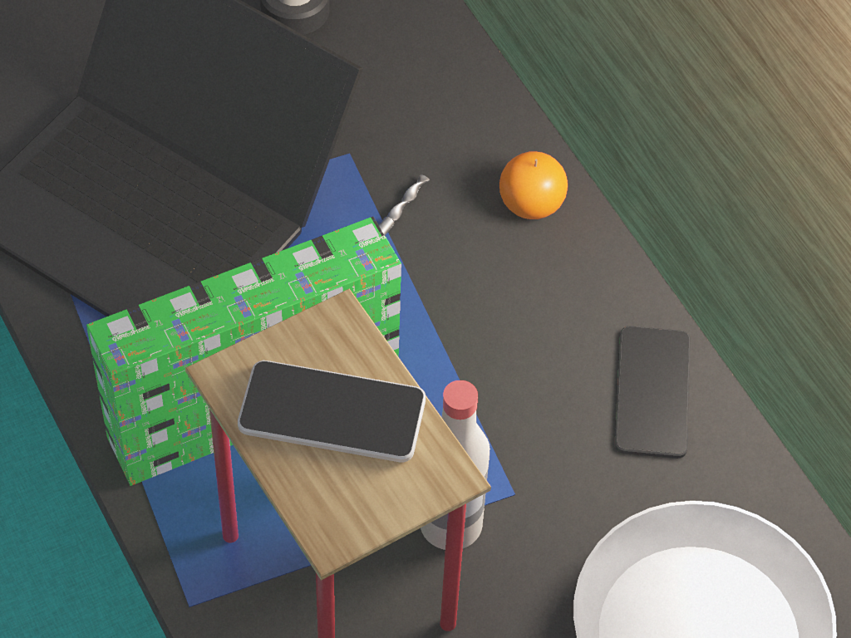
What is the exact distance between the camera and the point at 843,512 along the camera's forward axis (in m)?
2.587

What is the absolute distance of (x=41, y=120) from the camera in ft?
7.720

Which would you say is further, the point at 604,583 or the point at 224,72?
the point at 224,72

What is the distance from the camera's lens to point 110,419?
206.0cm

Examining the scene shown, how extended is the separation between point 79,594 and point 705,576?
1113 mm

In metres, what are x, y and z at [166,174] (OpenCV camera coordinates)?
(-0.272, -0.153, 2.298)

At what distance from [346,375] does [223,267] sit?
42.9cm

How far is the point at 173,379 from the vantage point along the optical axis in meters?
1.989

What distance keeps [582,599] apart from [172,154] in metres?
0.670

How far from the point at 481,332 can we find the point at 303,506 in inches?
19.03

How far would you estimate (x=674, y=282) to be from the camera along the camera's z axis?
9.098 ft

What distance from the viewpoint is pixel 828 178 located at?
2.300 m

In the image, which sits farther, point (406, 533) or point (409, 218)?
point (409, 218)

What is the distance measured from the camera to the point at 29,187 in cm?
228.5

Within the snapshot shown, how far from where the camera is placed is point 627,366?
2186 millimetres

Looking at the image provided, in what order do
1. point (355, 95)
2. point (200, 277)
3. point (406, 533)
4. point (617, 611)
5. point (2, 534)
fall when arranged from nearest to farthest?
point (406, 533) < point (617, 611) < point (200, 277) < point (355, 95) < point (2, 534)

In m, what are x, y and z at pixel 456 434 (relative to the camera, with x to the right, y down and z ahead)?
(0.027, 0.101, 1.924)
